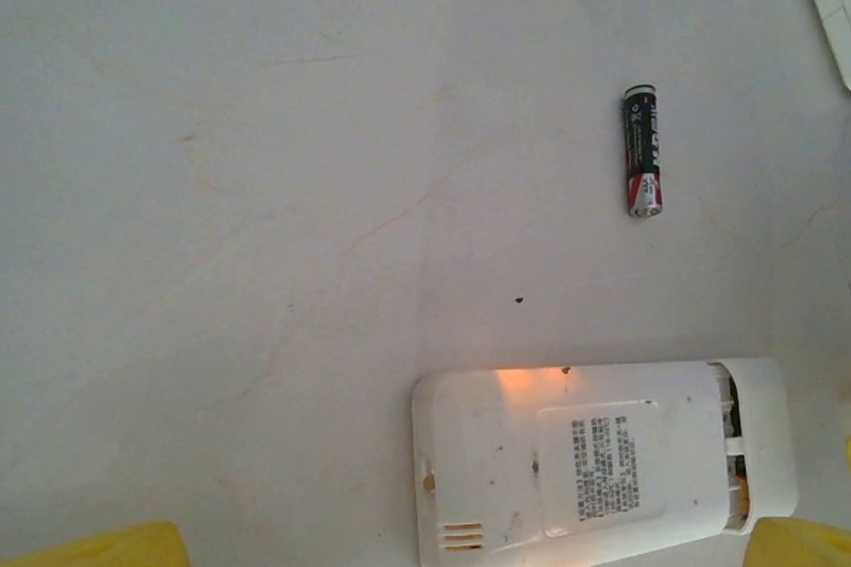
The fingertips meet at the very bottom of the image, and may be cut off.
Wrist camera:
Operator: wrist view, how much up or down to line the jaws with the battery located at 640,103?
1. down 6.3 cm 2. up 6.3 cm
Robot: 2
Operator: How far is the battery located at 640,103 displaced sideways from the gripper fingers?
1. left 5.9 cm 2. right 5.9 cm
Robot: 2
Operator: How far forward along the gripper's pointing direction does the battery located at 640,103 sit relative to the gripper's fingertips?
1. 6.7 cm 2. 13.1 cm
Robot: 2
